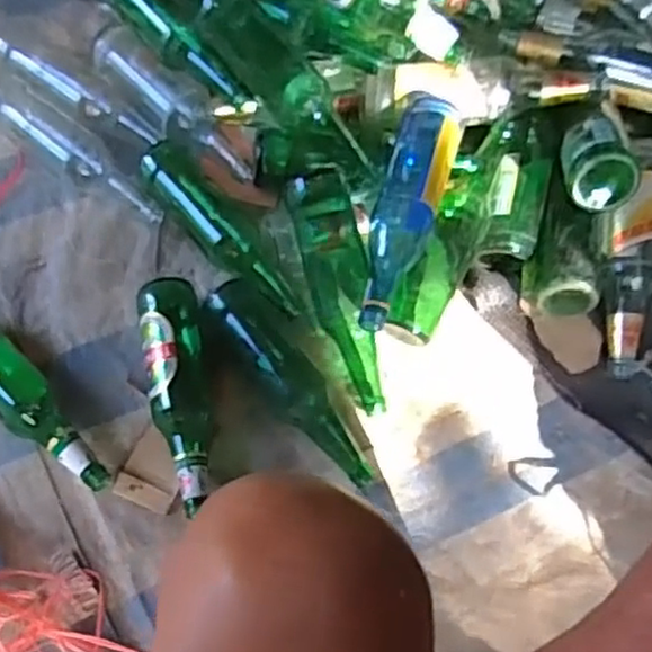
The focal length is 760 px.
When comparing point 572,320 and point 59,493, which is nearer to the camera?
point 59,493

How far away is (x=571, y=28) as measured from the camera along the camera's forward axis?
1141mm

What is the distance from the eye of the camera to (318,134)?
0.941 m

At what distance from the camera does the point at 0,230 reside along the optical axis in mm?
945

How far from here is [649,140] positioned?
103.3 cm

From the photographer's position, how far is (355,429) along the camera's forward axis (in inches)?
34.12

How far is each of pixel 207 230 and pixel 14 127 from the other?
0.294 metres

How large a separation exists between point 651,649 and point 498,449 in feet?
2.251

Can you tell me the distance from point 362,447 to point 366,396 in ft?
0.205

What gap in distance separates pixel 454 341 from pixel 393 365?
0.268 feet

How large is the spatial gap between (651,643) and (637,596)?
1.7 centimetres

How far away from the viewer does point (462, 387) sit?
91.3 cm

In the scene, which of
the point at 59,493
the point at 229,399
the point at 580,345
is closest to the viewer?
the point at 59,493

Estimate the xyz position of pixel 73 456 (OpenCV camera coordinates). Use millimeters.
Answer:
(-267, 140, 763)

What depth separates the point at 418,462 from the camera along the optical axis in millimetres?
865

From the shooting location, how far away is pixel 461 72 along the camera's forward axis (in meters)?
0.959

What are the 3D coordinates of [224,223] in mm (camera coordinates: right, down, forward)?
(-127, -115, 939)

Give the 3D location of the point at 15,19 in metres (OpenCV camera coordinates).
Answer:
(-0.445, -0.422, 1.109)

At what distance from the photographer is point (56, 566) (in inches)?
29.26

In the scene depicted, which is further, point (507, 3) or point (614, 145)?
point (507, 3)

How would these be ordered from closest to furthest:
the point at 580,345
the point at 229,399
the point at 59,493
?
the point at 59,493
the point at 229,399
the point at 580,345

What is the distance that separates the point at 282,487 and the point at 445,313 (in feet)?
2.168

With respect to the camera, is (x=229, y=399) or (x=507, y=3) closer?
(x=229, y=399)
